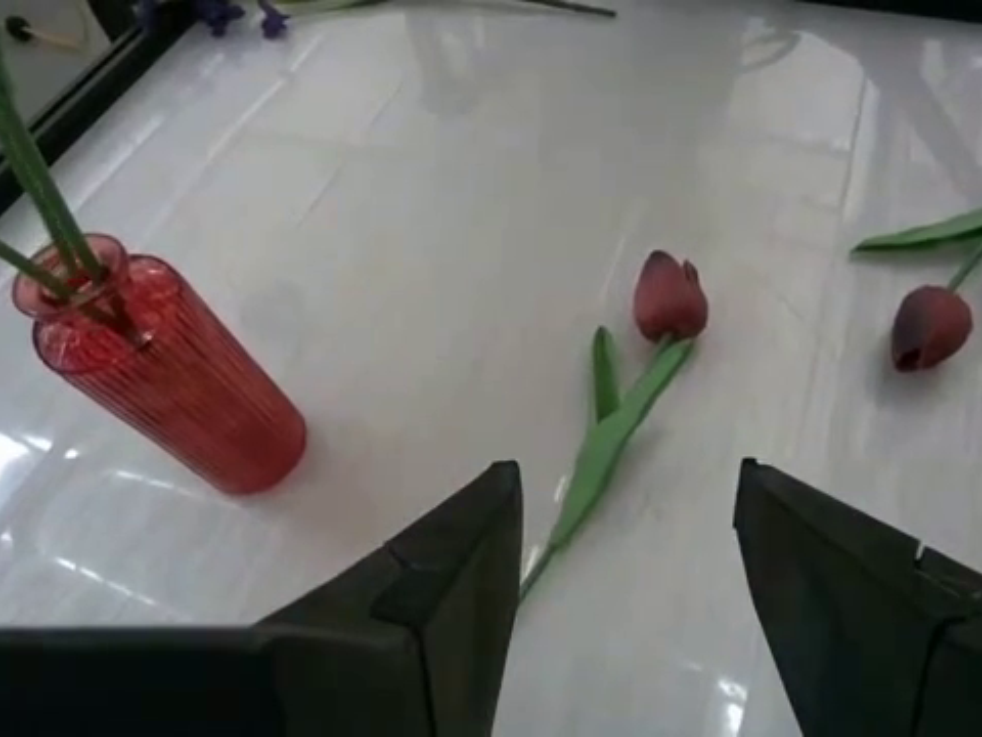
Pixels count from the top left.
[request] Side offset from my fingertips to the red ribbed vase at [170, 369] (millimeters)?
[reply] It comes to 158 mm left.
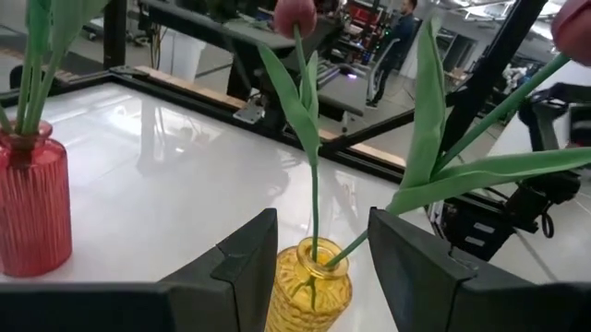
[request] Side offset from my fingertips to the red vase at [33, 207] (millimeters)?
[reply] It comes to 221 mm left.
